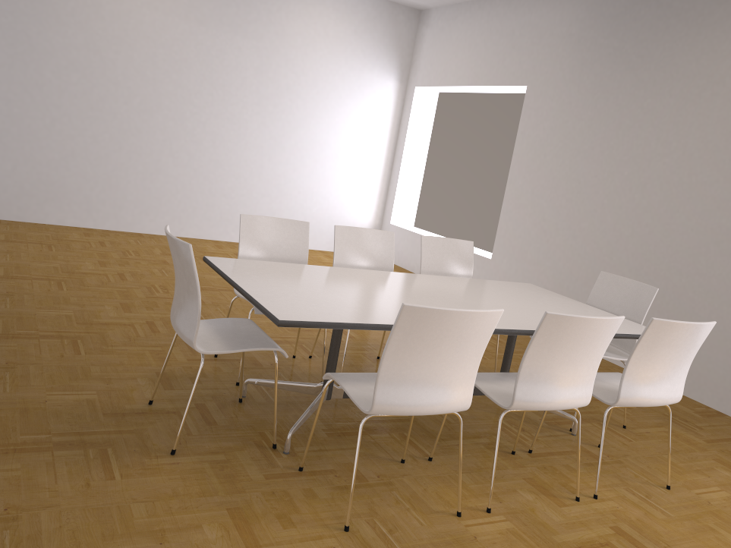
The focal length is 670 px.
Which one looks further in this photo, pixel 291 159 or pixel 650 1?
pixel 291 159

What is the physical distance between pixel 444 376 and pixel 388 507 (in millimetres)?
641

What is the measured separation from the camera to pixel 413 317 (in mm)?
2483

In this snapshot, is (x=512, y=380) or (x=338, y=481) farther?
(x=512, y=380)

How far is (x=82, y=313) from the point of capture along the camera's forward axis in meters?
4.70

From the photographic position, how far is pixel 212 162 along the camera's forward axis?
8.43 meters

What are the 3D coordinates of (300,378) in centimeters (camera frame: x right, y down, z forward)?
(-41, 65, 420)

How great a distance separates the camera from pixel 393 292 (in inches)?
144

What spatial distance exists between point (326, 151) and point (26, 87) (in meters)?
3.66

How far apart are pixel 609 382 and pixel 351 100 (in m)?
6.40

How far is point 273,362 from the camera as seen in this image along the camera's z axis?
174 inches

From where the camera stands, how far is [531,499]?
10.4ft

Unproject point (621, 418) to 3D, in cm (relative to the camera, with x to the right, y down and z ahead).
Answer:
(172, 97, 455)

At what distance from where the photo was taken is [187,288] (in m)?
2.97

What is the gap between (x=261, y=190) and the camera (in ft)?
28.9

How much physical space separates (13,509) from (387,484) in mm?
1496

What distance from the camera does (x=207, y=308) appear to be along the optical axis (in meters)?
5.41

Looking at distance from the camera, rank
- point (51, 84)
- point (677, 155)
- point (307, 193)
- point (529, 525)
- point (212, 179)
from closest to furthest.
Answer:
point (529, 525), point (677, 155), point (51, 84), point (212, 179), point (307, 193)

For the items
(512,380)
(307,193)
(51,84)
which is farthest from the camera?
(307,193)

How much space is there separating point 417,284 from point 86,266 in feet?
11.4

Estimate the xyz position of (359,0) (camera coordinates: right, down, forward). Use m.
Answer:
(-0.08, -3.62, 8.79)

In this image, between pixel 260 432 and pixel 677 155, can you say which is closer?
pixel 260 432

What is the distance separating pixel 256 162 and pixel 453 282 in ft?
16.4
